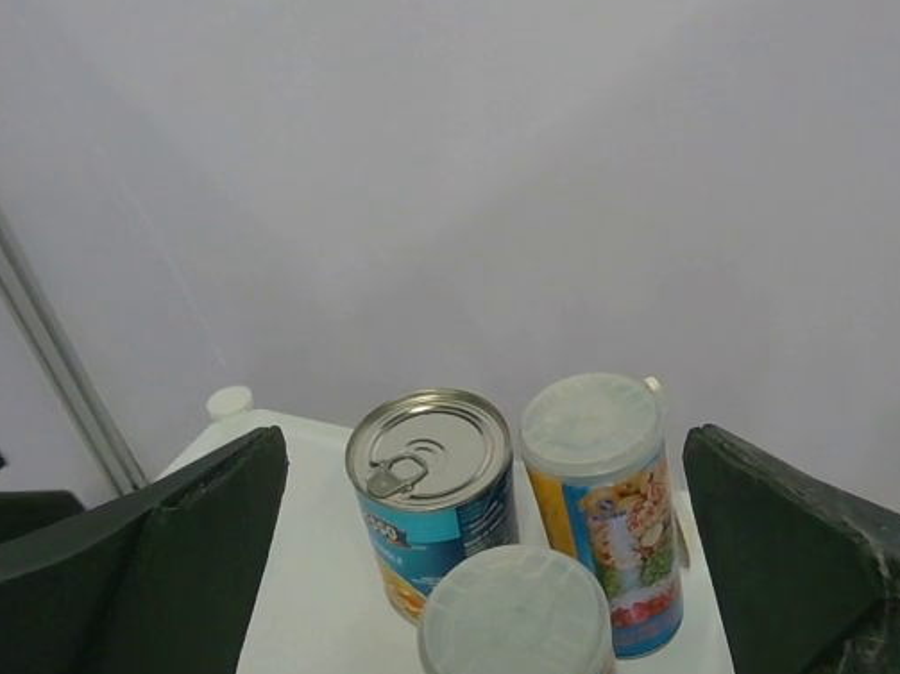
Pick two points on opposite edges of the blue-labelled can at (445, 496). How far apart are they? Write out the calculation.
Real span ≈ 7.6 cm
Edge pixels: (365, 522), (510, 476)
Span in the image = √((510 − 365)² + (522 − 476)²) = 152 px
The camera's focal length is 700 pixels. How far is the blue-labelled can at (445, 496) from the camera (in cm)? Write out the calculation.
Distance = focal length × real span / span in the image = 700 × 7.6 / 152 = 35.0 cm
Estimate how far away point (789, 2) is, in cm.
40.9
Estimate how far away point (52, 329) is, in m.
0.801
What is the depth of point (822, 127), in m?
0.441
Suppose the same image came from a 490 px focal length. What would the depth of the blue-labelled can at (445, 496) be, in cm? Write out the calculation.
Distance = focal length × real span / span in the image = 490 × 7.6 / 152 = 24.5 cm
